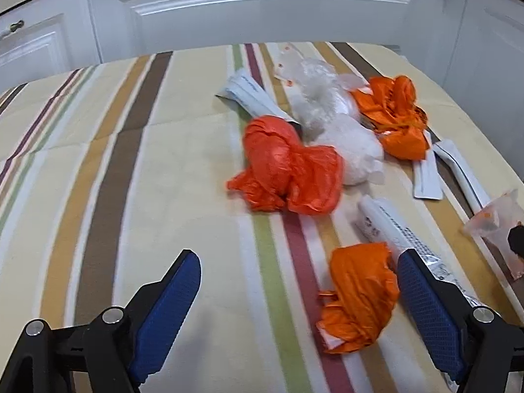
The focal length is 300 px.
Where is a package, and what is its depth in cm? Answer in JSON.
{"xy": [346, 134], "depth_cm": 21.6}
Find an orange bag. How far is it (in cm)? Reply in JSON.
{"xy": [289, 172], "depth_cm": 18.8}
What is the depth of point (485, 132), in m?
0.635
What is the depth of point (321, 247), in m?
0.187
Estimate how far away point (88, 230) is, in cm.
18.0
